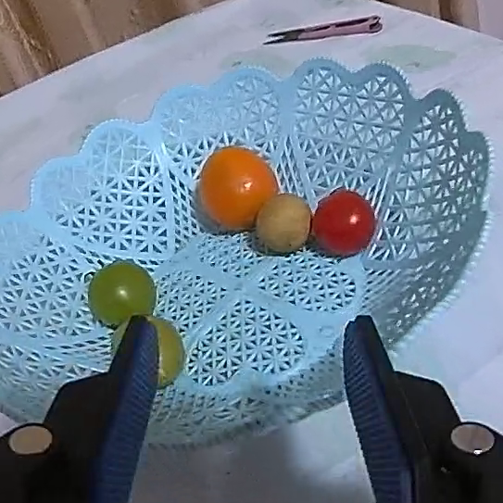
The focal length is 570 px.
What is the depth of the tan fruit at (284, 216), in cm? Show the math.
Real size ≈ 2.6 cm
Endpoints: (276, 254), (290, 193)
Apparent size = √((290 - 276)² + (254 - 193)²) = 63 px
Depth = focal length × real size / apparent size = 570 × 2.6 / 63 = 23.5 cm
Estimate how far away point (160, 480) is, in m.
0.178
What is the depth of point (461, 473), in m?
0.069
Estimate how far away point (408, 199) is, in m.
0.227
